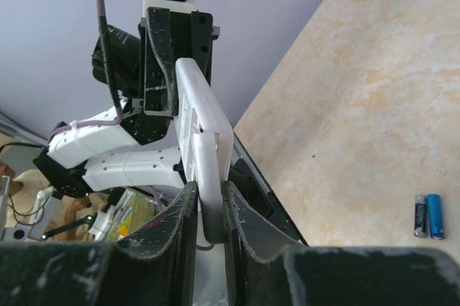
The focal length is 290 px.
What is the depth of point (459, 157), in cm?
28.3
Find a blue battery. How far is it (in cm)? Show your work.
Pixel: (434, 202)
Edges: (432, 193), (437, 239)
Span in pixels = sqrt((437 - 432)^2 + (239 - 193)^2) = 46 px
Actual span: about 4.3 cm
Depth = focal length * actual span / span in pixels = 290 * 4.3 / 46 = 27.1 cm
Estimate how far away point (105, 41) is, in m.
0.330
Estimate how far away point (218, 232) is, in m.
0.131
